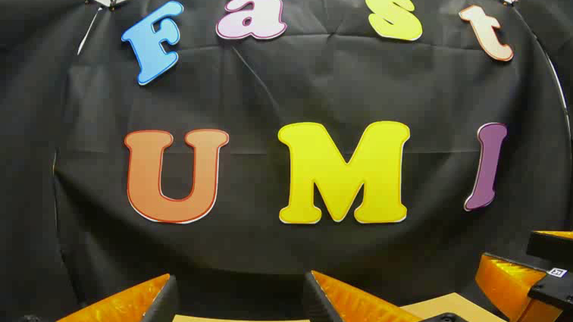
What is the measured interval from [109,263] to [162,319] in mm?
653

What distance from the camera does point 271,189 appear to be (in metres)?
0.570

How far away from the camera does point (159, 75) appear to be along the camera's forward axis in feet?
2.005

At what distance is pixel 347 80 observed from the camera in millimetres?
592

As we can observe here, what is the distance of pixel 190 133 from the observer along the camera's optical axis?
0.577 metres

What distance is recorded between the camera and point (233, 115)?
0.593 m

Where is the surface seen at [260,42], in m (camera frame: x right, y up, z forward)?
(-0.059, 0.380, 0.606)

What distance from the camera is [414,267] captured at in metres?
0.594

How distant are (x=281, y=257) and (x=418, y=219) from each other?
1.275 ft

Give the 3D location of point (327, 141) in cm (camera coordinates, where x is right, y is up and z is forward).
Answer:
(9.9, 5.4, 58.2)

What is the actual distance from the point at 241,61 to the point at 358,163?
431 millimetres

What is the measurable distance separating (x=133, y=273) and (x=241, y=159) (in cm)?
48.9

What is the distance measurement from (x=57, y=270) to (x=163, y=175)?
0.517 m

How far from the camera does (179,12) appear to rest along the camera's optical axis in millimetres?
603

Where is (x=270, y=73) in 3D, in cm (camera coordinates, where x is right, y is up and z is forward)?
(-3.5, 25.9, 59.8)

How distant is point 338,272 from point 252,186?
0.344 metres

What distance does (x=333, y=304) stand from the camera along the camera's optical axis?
0.338 ft

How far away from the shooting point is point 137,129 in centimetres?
58.0
